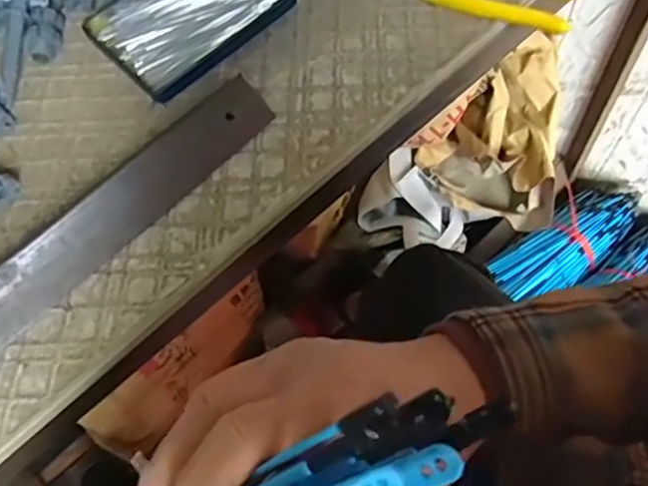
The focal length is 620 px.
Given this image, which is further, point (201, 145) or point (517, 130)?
point (517, 130)

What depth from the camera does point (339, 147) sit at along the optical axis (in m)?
0.392

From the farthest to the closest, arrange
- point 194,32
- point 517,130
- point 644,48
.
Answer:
point 517,130 → point 644,48 → point 194,32

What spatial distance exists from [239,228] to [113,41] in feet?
0.567

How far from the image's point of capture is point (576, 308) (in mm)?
275

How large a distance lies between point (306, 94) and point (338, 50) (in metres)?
0.043

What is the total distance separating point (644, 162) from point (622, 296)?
780 millimetres

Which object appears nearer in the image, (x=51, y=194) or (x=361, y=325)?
(x=51, y=194)

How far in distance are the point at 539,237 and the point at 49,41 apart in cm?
74.8

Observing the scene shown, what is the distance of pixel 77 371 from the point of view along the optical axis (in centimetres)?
34.5

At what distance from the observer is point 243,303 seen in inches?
38.57

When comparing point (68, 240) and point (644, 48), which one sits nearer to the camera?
point (68, 240)

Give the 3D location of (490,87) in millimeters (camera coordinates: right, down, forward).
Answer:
(245, -228, 894)

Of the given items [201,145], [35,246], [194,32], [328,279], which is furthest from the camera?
[328,279]

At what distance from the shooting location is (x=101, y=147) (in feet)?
1.348

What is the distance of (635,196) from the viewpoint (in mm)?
999

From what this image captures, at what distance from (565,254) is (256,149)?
2.288 ft

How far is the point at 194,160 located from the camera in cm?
38.9

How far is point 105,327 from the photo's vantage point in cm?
35.4

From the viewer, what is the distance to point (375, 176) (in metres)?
1.003

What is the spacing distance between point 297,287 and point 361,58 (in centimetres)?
66.0

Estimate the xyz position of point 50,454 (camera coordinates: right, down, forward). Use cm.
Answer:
(-45.1, 34.8, 106.8)

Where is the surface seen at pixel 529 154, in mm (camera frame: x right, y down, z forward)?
(293, -127, 869)
